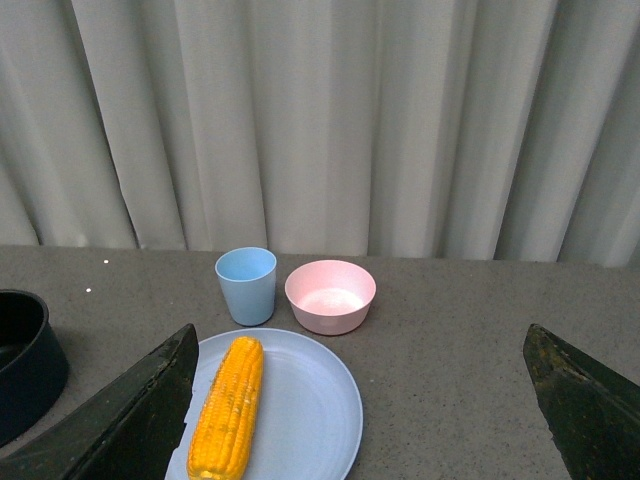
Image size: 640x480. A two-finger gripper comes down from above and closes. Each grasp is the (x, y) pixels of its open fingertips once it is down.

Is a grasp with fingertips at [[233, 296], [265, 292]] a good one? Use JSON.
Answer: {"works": false, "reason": "too_narrow"}

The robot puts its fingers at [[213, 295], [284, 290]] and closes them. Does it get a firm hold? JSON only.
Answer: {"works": true}

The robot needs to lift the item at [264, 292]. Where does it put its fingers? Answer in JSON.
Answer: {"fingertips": [[215, 298], [283, 291]]}

